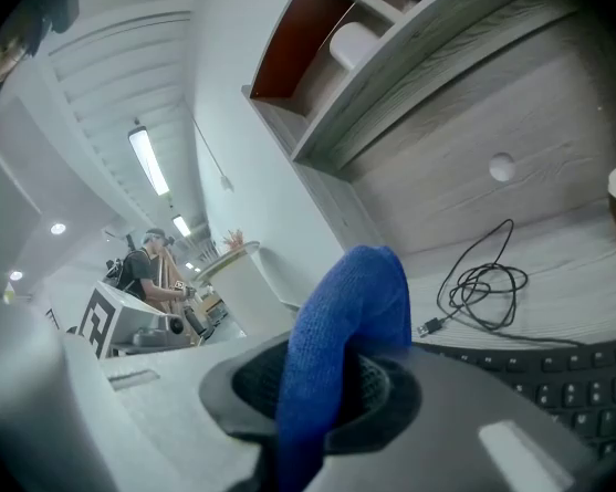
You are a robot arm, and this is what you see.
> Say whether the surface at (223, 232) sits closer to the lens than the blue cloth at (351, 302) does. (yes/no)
no
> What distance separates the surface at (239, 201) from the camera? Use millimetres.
Close to 1290 mm.
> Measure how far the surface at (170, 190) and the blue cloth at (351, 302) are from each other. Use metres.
~3.552 m
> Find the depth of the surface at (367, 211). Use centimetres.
The camera is 41.8 cm from the surface at (367, 211).
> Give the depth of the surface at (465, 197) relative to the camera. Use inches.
Looks like 9.3 in.
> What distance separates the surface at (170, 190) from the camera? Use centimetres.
The camera is 242.6 cm from the surface at (170, 190).
